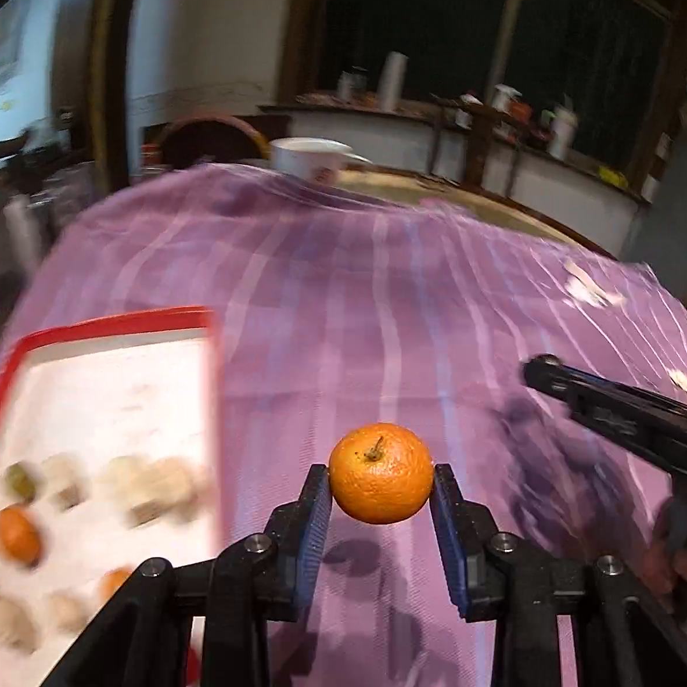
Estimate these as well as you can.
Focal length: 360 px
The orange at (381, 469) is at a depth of 4.1 inches.
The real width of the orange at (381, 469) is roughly 1.3 inches.
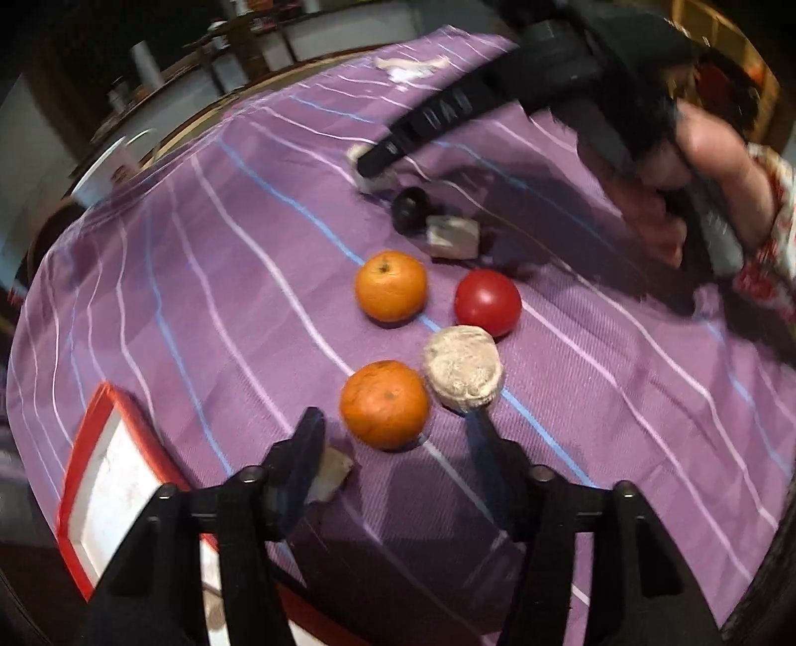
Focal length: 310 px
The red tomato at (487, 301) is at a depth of 5.0 inches.
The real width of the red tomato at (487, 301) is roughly 1.2 inches.
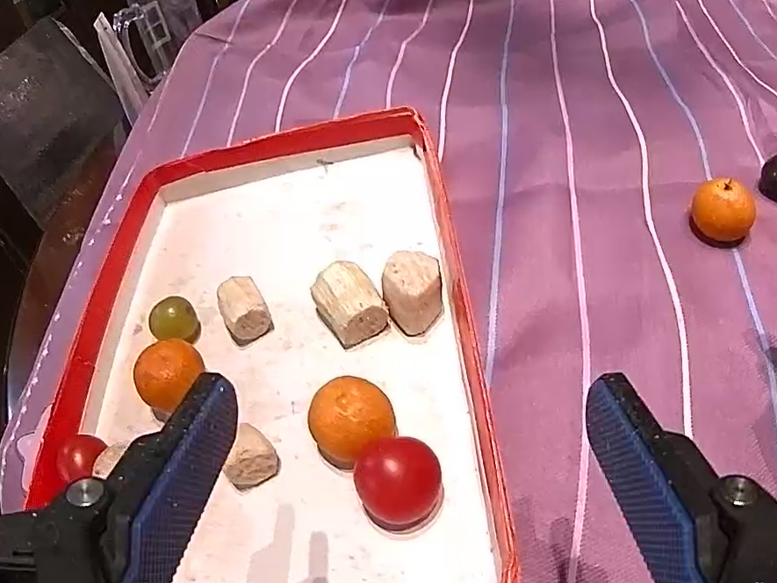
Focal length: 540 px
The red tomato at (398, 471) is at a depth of 6.8 inches.
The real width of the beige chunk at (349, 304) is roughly 1.1 inches.
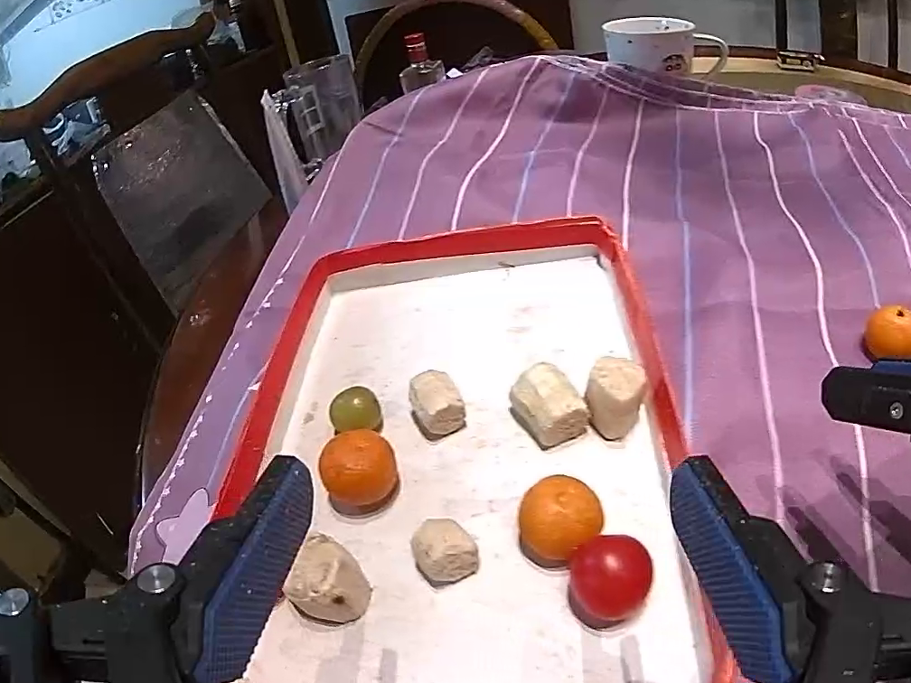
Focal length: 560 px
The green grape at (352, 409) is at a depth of 10.6 inches.
